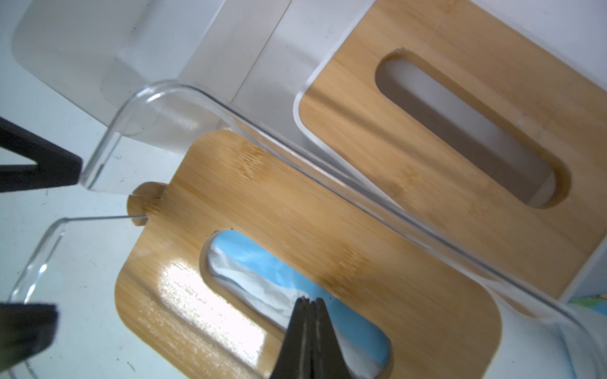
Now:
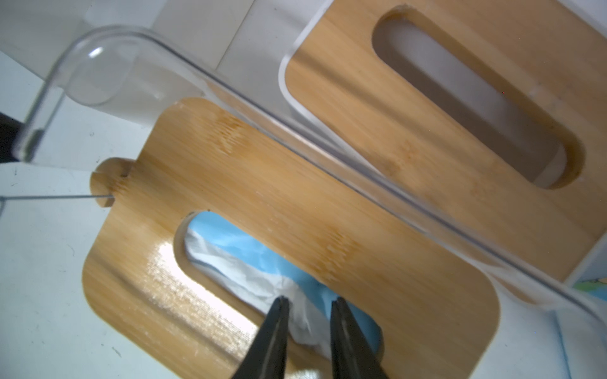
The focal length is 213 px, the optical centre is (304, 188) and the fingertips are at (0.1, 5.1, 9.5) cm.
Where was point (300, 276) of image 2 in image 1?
[314, 289]
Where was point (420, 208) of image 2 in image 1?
[422, 226]
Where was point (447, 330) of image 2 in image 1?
[451, 340]
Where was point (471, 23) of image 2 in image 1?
[462, 63]
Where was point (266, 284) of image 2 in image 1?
[283, 297]
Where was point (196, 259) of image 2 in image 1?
[218, 274]
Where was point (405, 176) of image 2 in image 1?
[408, 196]
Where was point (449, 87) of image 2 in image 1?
[446, 115]
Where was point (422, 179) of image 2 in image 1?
[423, 200]
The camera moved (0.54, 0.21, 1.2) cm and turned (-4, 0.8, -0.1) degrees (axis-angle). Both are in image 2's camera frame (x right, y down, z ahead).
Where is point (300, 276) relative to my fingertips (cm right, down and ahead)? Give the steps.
In image 1: (314, 289)
Lens distortion: small
With the camera's turn undone = (314, 289) rotated by (4, -0.8, 0.1) degrees = (311, 271)
Parallax in x = 311 - 300 = 11 px
Pixels from centre = 311 - 304 = 7 px
Depth = (focal length * move right - pixels from centre * move ahead) / parallax = (213 * 0.54 - 7 * 1.2) / 11 = (115.02 - 8.4) / 11 = 106.62 / 11 = 9.7 cm
Right of the camera: about -0.2 cm
Down from the camera: about 3.7 cm
From the fingertips = (right, down, depth) - fingertips = (-0.2, 3.7, 9.7) - (0.1, 5.1, 9.5) = (-0.3, -1.4, 0.2) cm
Would closing now pinch that exact spot? maybe
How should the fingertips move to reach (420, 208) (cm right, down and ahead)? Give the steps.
In image 1: (422, 226)
Lens distortion: small
With the camera's turn undone = (422, 226) rotated by (4, -0.8, 0.1) degrees = (417, 211)
Parallax in x = 417 - 420 = -3 px, too small to triangulate
Depth: about 10.5 cm
Right of the camera = (x - centre x) * depth / focal length = (420 - 304) * 10.5 / 213 = 5.7 cm
Down from the camera = (y - centre y) * depth / focal length = (208 - 188) * 10.5 / 213 = 1.0 cm
From the fingertips = (right, down, depth) - fingertips = (5.7, 1.0, 10.5) - (0.1, 5.1, 9.5) = (5.6, -4.1, 1.0) cm
Would closing now pinch that exact spot? no
